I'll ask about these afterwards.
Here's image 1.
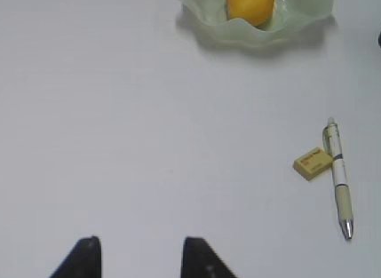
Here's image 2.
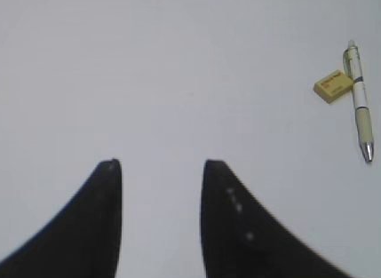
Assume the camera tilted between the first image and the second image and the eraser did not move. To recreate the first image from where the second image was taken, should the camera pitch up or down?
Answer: Up.
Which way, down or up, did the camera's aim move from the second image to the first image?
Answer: Up.
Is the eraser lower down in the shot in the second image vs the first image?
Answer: No.
